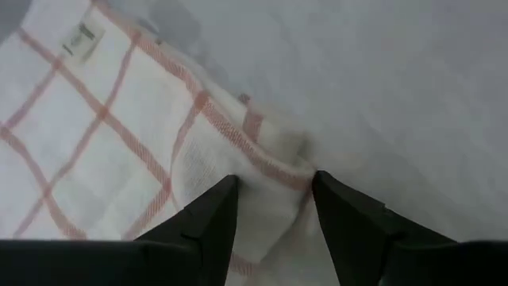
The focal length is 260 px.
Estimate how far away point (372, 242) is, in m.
0.067
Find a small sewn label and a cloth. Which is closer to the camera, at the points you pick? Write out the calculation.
Small sewn label: pixel (82, 40), depth ≈ 15.6 cm
Cloth: pixel (125, 133), depth ≈ 13.5 cm
Depths: 13.5 < 15.6
Answer: cloth
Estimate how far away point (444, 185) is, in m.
0.091
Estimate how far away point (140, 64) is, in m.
0.137
